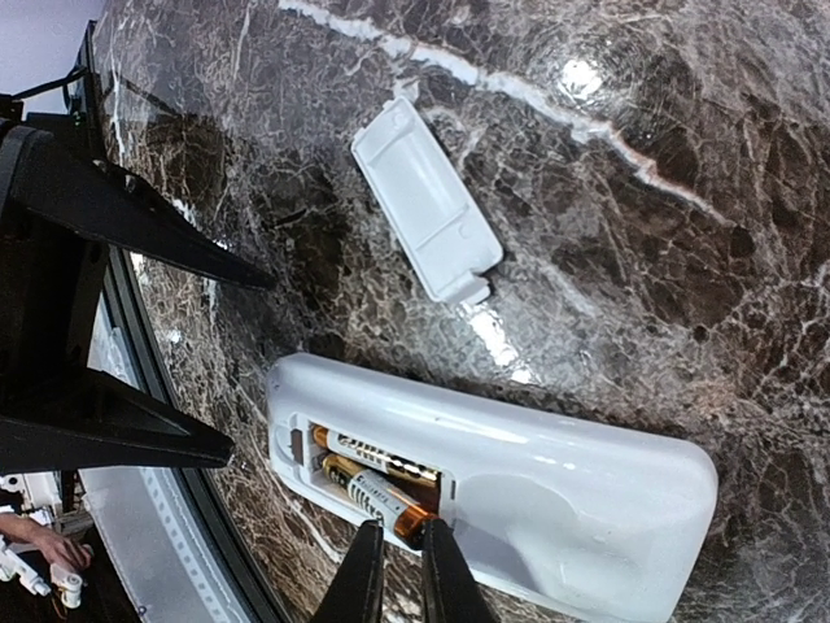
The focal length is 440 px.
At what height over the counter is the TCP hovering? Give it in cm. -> 2.9 cm
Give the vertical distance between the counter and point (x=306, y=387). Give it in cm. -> 1.7 cm
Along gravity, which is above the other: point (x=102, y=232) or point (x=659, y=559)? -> Point (x=102, y=232)
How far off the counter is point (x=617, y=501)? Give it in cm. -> 1.9 cm
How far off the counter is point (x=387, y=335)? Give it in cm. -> 0.0 cm
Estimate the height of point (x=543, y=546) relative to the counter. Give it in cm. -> 2.0 cm
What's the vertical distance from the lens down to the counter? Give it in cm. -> 9.9 cm
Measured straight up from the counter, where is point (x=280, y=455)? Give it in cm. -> 2.0 cm
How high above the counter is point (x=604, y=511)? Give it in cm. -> 1.9 cm
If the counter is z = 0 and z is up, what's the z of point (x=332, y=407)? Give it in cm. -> 1.8 cm
